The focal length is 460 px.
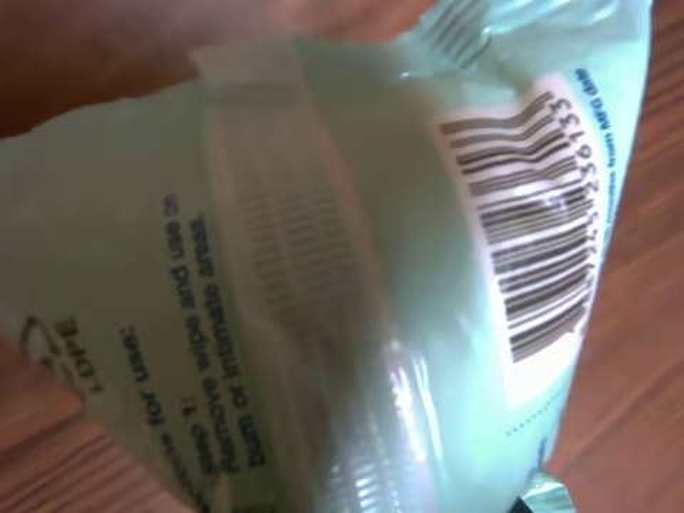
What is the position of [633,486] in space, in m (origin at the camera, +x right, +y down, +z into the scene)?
(0.164, 0.130, 0.250)

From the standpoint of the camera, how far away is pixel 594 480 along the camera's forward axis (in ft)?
0.754

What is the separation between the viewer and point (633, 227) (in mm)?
168

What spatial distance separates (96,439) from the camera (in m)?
0.122

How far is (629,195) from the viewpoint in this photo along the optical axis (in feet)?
0.529

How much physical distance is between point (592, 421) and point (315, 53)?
0.201 meters

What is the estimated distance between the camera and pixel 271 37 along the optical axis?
0.101 metres

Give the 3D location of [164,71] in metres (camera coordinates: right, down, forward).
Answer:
(-0.036, -0.038, 0.097)

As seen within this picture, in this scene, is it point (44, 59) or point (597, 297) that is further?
point (597, 297)

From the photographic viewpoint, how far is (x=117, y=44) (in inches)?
3.62

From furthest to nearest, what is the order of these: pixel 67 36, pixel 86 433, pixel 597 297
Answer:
pixel 597 297 → pixel 86 433 → pixel 67 36

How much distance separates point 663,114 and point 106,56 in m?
0.168

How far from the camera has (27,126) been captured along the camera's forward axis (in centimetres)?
9.2

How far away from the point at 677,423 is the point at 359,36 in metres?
0.266

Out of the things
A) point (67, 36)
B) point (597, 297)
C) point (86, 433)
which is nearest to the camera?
point (67, 36)

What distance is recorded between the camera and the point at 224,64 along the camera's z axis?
10.0 cm

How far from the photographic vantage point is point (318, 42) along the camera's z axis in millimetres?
104

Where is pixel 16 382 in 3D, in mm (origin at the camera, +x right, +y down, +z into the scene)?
(-74, 29, 109)

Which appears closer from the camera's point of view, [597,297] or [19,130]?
[19,130]

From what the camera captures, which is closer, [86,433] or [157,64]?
[157,64]

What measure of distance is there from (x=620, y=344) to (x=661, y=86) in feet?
0.348

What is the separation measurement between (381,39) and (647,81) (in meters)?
0.097

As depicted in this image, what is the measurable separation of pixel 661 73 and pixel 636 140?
0.022 m
